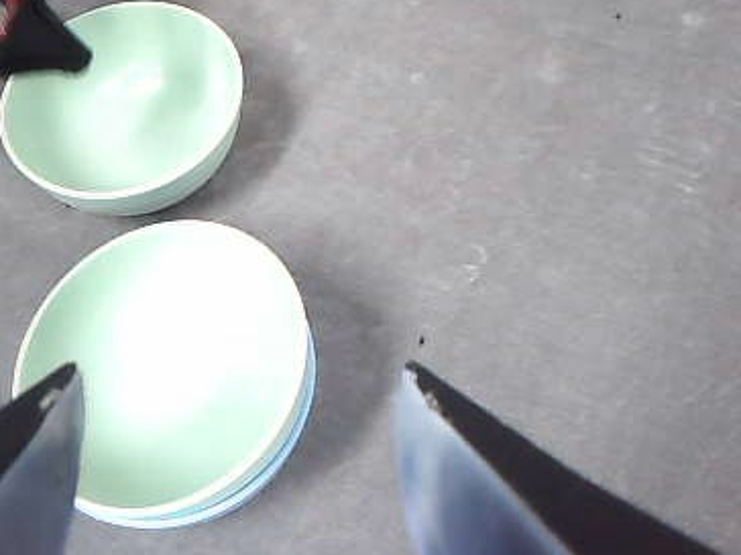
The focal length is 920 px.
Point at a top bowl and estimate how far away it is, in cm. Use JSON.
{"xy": [129, 133], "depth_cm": 53.8}
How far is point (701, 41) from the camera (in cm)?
51.8
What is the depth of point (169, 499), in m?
0.393
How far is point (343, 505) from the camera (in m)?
0.418
